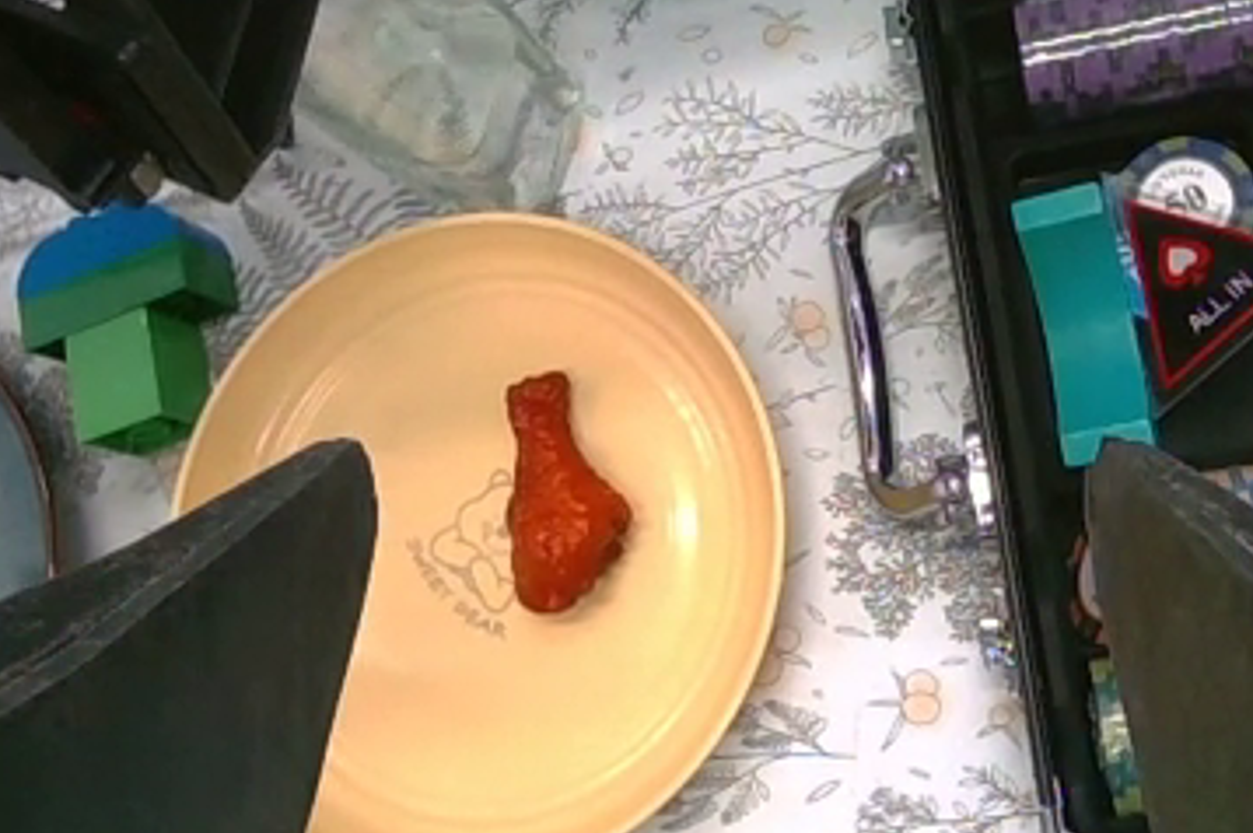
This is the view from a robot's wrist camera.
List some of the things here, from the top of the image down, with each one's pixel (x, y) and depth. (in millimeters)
- green toy block: [187, 281]; 454 mm
- green toy block: [138, 379]; 445 mm

